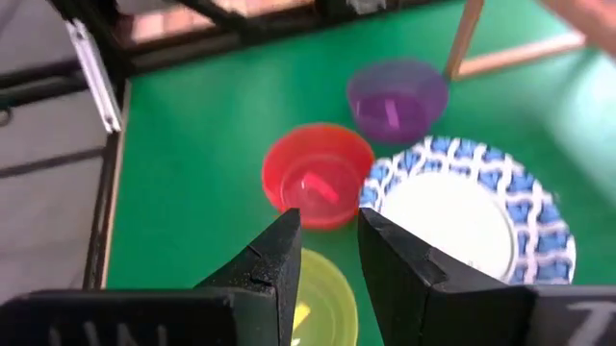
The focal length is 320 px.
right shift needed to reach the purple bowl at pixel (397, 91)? yes
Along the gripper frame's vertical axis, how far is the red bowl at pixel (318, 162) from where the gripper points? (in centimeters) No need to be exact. down: 7cm
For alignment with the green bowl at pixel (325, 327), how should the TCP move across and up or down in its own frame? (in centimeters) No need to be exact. right: 1cm and down: 18cm
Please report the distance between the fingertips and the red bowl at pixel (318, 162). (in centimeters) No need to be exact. approximately 27cm
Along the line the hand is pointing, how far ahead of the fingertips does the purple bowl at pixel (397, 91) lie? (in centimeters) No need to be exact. approximately 34cm
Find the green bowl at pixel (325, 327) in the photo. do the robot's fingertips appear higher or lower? higher
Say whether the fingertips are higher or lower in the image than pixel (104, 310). higher
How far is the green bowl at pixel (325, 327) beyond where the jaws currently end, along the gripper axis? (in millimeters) approximately 121mm
